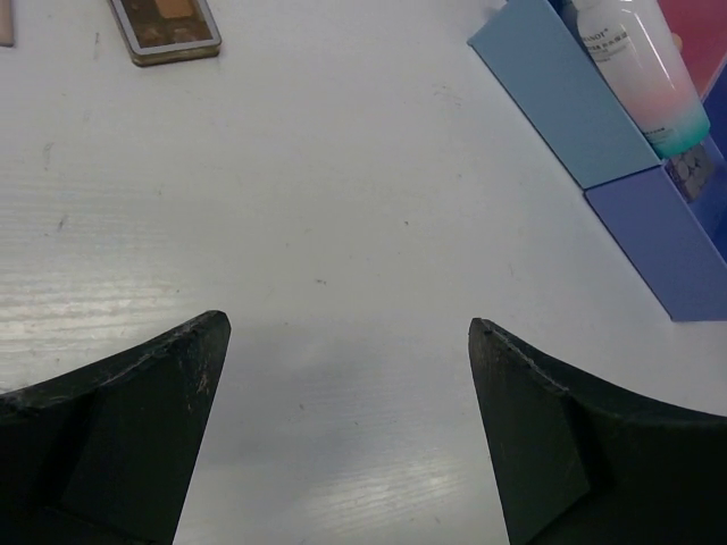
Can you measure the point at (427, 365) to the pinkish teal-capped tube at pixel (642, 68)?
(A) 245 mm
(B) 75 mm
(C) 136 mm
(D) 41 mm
(A) 245 mm
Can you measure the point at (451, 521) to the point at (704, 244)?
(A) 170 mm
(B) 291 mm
(B) 291 mm
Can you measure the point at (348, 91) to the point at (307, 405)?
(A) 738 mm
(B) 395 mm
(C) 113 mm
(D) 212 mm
(D) 212 mm
